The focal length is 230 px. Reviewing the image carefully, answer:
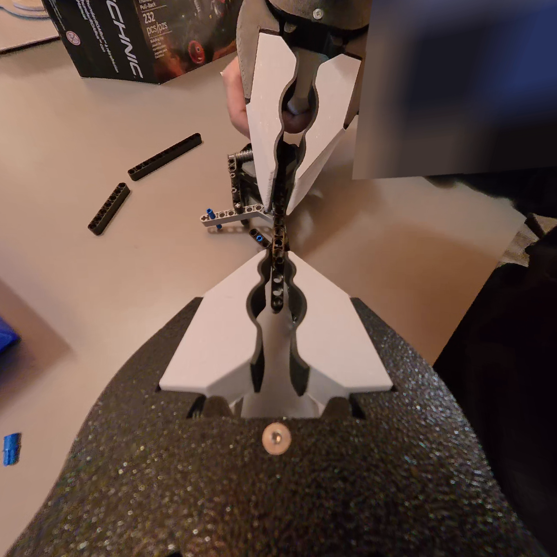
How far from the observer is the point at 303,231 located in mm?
225

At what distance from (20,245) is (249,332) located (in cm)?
23.1

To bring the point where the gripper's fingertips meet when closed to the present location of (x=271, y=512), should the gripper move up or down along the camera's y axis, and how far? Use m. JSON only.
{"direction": "down", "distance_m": 0.055}

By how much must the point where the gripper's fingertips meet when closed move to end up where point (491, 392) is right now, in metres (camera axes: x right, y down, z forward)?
(0.154, 0.097, 0.016)

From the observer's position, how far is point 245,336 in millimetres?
79

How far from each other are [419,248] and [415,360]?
0.195m

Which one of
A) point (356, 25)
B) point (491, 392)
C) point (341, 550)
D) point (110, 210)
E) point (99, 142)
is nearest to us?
point (341, 550)

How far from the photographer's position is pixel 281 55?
0.467 ft

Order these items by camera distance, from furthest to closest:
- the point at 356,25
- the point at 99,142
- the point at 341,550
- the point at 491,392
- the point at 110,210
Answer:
the point at 99,142 > the point at 110,210 > the point at 491,392 > the point at 356,25 > the point at 341,550

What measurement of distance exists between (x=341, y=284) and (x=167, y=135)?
24.7 centimetres

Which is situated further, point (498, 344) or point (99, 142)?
point (99, 142)

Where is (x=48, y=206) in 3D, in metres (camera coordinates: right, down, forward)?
(-0.203, -0.064, 0.207)

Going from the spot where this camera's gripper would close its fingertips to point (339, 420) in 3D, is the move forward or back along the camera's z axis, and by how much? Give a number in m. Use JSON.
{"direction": "back", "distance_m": 0.099}

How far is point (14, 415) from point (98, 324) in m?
0.066

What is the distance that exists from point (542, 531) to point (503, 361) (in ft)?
0.307

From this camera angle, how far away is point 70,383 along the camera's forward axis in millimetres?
154

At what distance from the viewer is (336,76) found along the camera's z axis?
0.145 m

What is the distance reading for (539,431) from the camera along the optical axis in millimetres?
143

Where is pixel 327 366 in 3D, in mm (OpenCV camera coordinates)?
(14, 26, 69)

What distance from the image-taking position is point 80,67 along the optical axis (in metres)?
0.273

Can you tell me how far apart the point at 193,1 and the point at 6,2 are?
0.929ft

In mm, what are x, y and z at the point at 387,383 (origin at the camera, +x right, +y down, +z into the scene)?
(30, 29, 65)

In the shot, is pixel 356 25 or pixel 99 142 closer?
pixel 356 25

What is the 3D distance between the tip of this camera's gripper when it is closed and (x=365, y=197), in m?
0.153

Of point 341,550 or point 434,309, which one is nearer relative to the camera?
point 341,550

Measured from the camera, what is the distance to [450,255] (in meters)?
0.231

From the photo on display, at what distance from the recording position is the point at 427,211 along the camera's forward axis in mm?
252
